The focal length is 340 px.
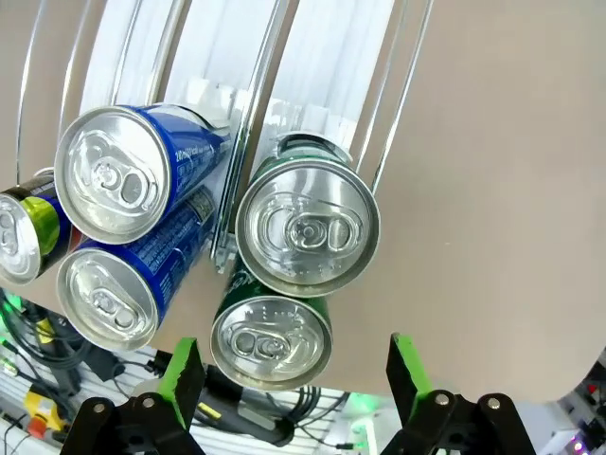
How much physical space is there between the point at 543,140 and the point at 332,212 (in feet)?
0.841

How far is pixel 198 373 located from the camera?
134 mm

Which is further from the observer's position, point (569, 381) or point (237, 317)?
point (569, 381)

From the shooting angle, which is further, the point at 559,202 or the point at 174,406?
the point at 559,202

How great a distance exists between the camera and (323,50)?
0.216 metres

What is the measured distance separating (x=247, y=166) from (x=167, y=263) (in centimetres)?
11.8

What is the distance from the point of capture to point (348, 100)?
0.750 feet

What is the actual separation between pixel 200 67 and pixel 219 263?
6.00 inches

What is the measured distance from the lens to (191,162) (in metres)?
0.134

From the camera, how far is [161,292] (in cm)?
13.4

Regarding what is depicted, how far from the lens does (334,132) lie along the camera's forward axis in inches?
9.27

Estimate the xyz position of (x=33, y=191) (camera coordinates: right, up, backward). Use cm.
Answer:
(-14.1, 2.3, -14.0)

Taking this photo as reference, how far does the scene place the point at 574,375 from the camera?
36.7cm

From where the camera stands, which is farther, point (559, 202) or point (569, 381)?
point (569, 381)

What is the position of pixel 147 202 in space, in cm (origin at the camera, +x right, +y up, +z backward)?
(-5.5, 1.1, -11.2)

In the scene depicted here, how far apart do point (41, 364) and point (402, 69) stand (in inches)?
27.47

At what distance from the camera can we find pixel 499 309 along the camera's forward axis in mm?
309
